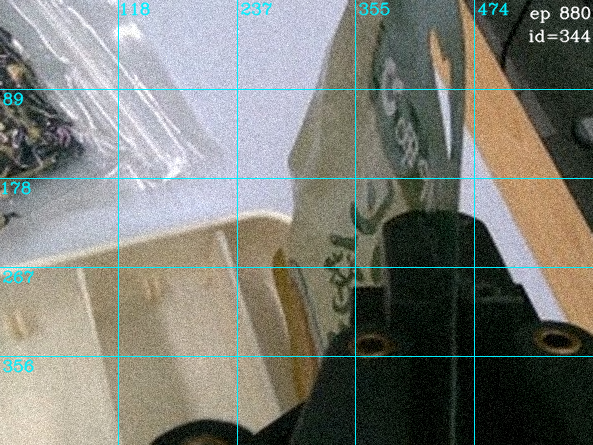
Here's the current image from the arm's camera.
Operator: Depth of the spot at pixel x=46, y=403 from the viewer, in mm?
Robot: 229 millimeters
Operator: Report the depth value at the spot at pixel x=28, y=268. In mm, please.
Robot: 198 millimeters
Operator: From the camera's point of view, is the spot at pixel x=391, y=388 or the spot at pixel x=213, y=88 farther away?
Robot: the spot at pixel x=213, y=88
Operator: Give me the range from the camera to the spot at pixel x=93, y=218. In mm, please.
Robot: 258 millimeters
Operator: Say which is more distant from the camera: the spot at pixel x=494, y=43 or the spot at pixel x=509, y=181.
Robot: the spot at pixel x=494, y=43
